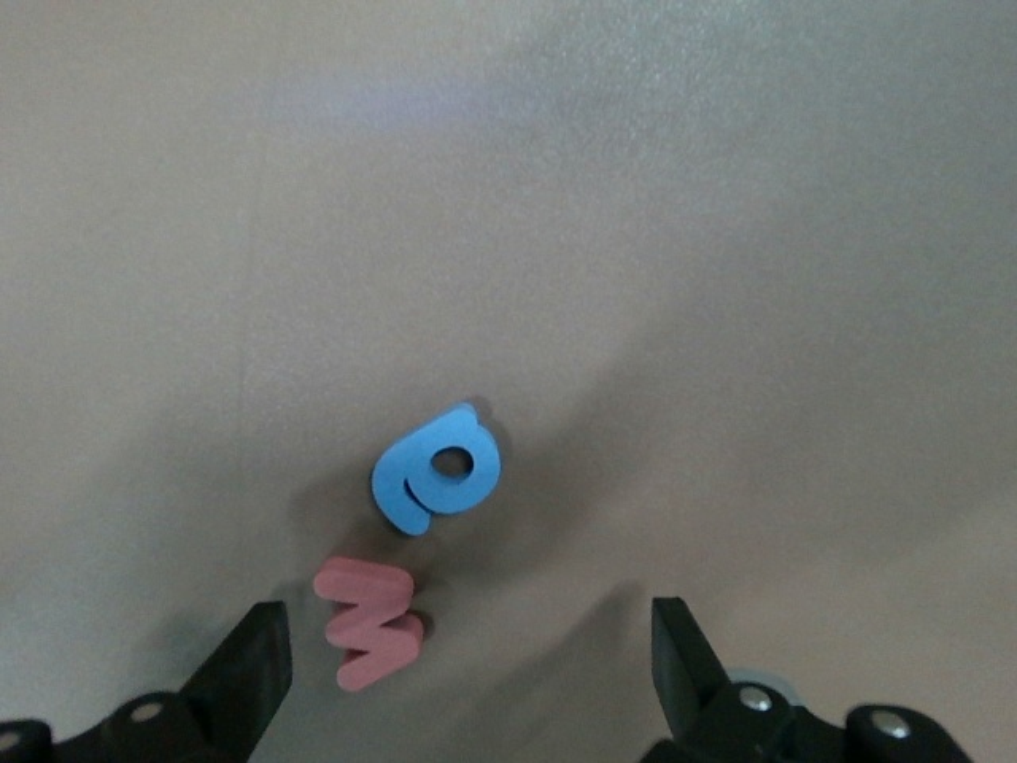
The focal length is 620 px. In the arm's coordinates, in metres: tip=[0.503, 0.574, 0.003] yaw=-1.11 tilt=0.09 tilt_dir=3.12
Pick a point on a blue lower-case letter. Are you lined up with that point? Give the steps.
Blue lower-case letter: pixel (437, 471)
Where the gripper would land: (472, 601)
Error right in the picture ≈ -0.008 m
Error up in the picture ≈ 0.038 m
Picture right, in the arm's axes = (cos(yaw), sin(yaw)) = (cos(-1.11), sin(-1.11)) = (0.445, -0.896)
Picture up, in the arm's axes = (-sin(yaw), cos(yaw)) = (0.896, 0.445)
Move = error right × picture right + error up × picture up = -0.008 × (0.445, -0.896) + 0.038 × (0.896, 0.445) = (0.030, 0.024) m
Goal = tip + move = (0.503, 0.574) + (0.030, 0.024) = (0.533, 0.598) m
Length of the move = √(0.030² + 0.024²) = 0.038 m
Lined up (within 0.02 m)? 0.038 ≥ 0.02, so no
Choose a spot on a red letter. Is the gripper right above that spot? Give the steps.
Red letter: pixel (371, 619)
Where the gripper would land: (472, 601)
Error right in the picture ≈ -0.026 m
Error up in the picture ≈ -0.001 m
Picture right, in the arm's axes = (cos(yaw), sin(yaw)) = (cos(-1.11), sin(-1.11)) = (0.445, -0.896)
Picture up, in the arm's axes = (-sin(yaw), cos(yaw)) = (0.896, 0.445)
Move = error right × picture right + error up × picture up = -0.026 × (0.445, -0.896) + (-0.001) × (0.896, 0.445) = (-0.012, 0.023) m
Goal = tip + move = (0.503, 0.574) + (-0.012, 0.023) = (0.491, 0.597) m
Length of the move = √((-0.012)² + 0.023²) = 0.026 m
Lined up (within 0.02 m)? 0.026 ≥ 0.02, so no
